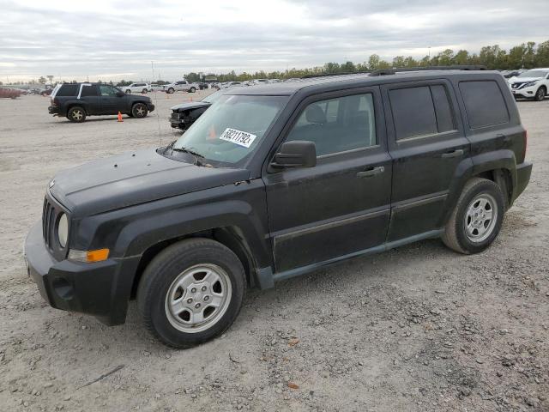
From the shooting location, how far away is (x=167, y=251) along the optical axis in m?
3.11

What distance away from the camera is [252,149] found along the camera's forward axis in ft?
11.5

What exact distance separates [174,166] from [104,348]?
4.72 feet

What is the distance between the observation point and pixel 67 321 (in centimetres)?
369

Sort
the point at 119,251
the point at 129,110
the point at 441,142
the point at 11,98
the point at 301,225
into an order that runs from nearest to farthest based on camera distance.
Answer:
the point at 119,251 → the point at 301,225 → the point at 441,142 → the point at 129,110 → the point at 11,98

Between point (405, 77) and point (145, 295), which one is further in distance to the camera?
point (405, 77)

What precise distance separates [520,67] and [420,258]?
7395 cm

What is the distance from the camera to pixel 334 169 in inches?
144

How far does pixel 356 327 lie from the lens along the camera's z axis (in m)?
3.50

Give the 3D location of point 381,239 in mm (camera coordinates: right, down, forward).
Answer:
(941, 299, 4059)

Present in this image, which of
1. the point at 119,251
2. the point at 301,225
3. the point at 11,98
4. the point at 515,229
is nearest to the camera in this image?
the point at 119,251

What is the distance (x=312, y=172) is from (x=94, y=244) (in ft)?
5.42

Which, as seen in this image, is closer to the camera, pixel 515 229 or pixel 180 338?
pixel 180 338

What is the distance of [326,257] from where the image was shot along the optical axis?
12.5 feet

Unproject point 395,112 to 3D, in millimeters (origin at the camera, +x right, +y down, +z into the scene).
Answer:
(1052, -807, 3992)

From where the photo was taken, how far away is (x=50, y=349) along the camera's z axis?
10.9ft

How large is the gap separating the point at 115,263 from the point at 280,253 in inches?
48.3

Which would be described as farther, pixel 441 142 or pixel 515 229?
pixel 515 229

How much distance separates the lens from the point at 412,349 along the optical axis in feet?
10.5

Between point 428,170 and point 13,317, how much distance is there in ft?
12.3

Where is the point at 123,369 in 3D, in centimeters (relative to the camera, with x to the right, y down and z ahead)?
(-102, 111, 312)

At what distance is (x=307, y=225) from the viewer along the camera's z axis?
362 centimetres

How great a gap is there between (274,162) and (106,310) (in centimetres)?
154
